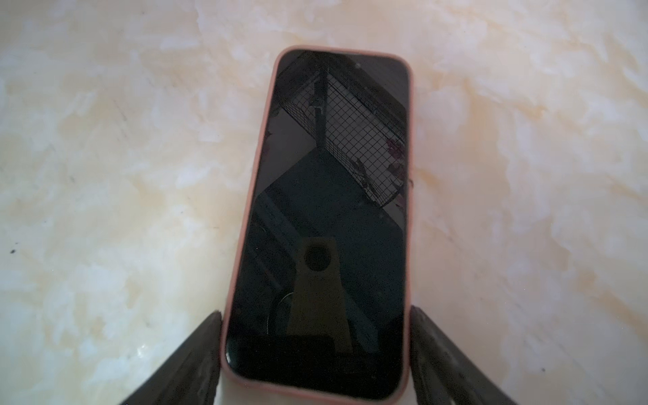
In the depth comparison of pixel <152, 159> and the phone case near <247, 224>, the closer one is the phone case near <247, 224>.
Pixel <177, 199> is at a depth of 4.5 inches.
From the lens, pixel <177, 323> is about 3.9 inches away.
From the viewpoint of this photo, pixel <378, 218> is 3.8 inches away.
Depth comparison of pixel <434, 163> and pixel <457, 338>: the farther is pixel <434, 163>.
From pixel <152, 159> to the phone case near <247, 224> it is 2.7 inches.
